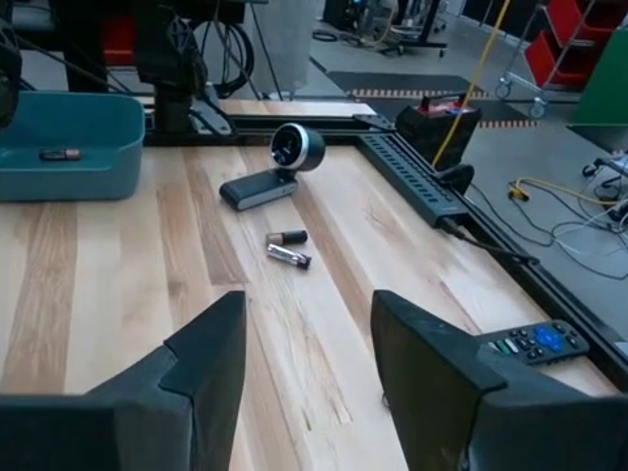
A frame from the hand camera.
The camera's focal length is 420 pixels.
The black-and-copper battery @ [281, 254] doesn't move. Which way, right or left, does the remote @ [543, 344] need to travel in the image to reach it?
A) right
B) left
B) left
Where is the black-and-copper battery @ [281, 254] vertically in the frame compared to the remote @ [543, 344], up or down?
A) down
B) up
B) up
